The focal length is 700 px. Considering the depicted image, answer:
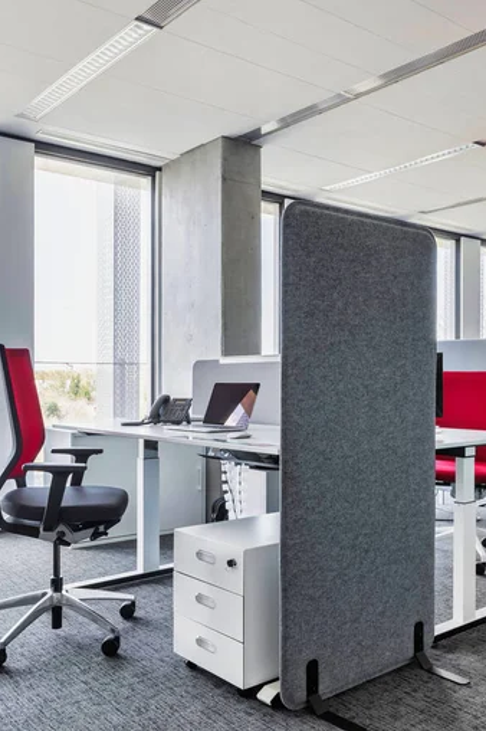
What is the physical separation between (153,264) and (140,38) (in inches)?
74.3

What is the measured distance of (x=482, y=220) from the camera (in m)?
6.37

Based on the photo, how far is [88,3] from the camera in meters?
2.68

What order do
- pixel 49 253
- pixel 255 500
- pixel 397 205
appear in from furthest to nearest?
pixel 397 205
pixel 49 253
pixel 255 500

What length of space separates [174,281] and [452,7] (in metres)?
2.34

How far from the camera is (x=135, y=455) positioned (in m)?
3.78

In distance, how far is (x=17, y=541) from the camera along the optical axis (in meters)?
3.66

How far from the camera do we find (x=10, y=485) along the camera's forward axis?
389 cm

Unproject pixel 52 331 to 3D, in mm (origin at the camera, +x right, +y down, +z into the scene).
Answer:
(-1161, -205, 4238)

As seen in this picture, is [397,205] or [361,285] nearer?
[361,285]

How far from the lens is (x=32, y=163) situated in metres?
4.10

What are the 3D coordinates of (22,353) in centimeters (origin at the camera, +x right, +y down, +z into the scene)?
(-77, -4, 244)

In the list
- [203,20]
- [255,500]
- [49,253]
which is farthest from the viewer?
[49,253]

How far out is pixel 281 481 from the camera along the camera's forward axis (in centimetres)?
165

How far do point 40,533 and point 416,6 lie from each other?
236 cm

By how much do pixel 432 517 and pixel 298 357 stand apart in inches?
27.8

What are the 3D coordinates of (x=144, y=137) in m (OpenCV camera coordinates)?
(-0.58, -1.33, 4.12)

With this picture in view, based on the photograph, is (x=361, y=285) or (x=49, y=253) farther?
(x=49, y=253)

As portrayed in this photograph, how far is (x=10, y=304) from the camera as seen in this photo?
157 inches

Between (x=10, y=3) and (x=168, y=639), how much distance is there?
7.82 feet

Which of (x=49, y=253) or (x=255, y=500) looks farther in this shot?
(x=49, y=253)

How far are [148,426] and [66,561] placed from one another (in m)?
0.93

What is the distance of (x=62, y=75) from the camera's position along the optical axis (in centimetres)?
330
